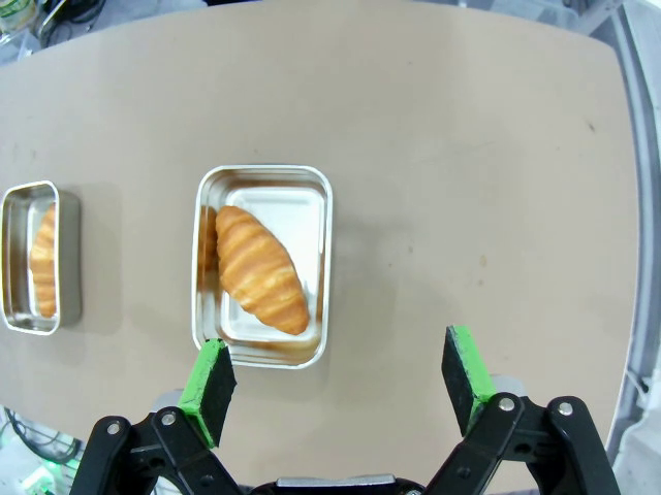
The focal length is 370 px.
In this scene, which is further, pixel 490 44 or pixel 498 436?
pixel 490 44

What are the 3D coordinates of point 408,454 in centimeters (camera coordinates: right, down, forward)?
(8.9, 23.0, 38.5)

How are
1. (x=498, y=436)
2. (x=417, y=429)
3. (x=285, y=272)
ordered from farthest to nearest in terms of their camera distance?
(x=417, y=429)
(x=285, y=272)
(x=498, y=436)

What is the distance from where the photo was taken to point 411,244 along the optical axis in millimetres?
382

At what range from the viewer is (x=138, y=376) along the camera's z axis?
0.40 metres

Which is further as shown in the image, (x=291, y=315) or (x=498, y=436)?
(x=291, y=315)

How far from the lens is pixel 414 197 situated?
38.1 centimetres

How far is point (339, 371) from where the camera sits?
38.7 centimetres

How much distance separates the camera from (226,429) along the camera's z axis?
1.296 feet

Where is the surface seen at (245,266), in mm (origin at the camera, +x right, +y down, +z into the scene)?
(-81, 11, 348)

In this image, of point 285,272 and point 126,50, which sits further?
point 126,50

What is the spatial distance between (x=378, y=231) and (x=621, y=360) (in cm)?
36.6

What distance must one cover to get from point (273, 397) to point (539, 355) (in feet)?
1.01

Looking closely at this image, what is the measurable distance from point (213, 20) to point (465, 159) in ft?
1.15

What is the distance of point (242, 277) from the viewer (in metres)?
0.35

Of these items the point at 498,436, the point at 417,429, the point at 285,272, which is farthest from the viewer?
the point at 417,429

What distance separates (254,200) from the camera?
0.39 m

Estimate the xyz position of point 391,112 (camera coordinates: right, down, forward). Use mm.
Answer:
(66, -154, 381)

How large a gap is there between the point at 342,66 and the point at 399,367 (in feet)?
1.10

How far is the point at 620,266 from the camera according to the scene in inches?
14.53

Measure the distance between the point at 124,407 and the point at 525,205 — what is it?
0.54m

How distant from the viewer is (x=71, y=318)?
1.261 ft

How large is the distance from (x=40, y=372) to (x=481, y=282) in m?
0.60
